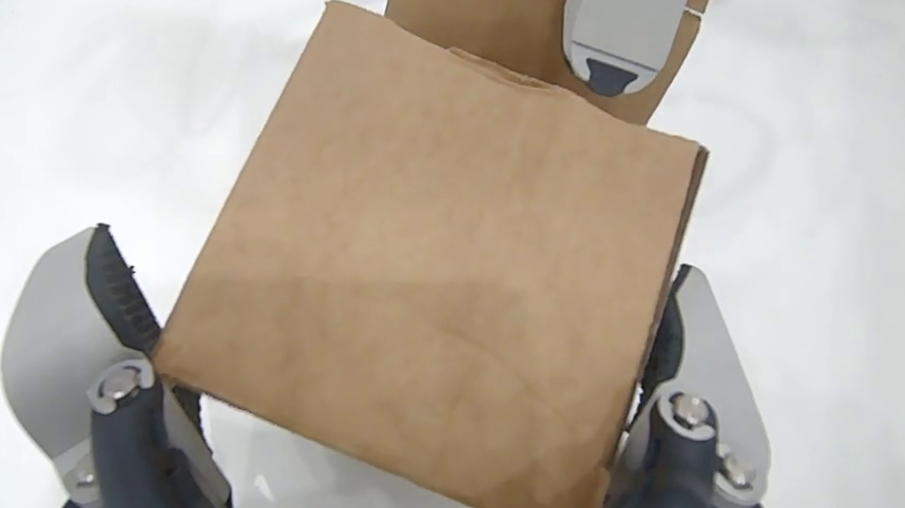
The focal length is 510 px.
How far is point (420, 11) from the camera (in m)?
0.123
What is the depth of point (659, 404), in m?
0.082
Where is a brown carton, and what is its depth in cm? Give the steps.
Location: (431, 271)
Edge pixels: (237, 184), (645, 349)
Size in pixels = √((645 - 237)² + (349 - 184)²) = 440 px
Physical size ≈ 8.1 cm
Depth = focal length · physical size / size in pixels = 510 · 8.1 / 440 = 9.4 cm
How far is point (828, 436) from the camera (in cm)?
16.9
